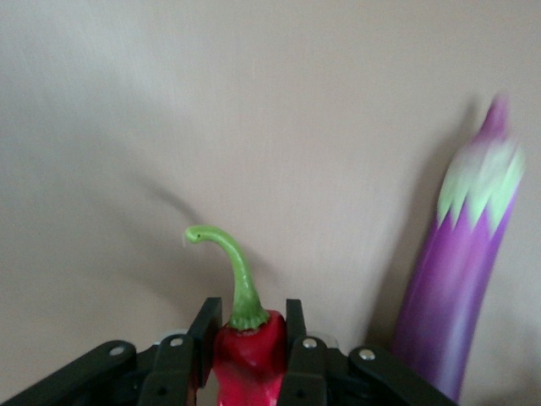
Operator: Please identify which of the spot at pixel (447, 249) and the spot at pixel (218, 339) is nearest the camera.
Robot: The spot at pixel (218, 339)
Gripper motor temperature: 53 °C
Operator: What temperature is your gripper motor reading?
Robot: The gripper motor is reading 53 °C.
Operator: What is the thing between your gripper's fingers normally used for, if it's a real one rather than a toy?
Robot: It is normally used as food, to add flavor or spice to dishes.
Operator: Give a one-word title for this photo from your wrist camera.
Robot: Vegetables
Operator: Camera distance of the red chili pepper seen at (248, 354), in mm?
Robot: 125 mm
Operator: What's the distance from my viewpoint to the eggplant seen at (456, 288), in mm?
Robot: 174 mm
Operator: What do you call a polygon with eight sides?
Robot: An octagon
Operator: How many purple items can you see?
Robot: There is one purple item in view.
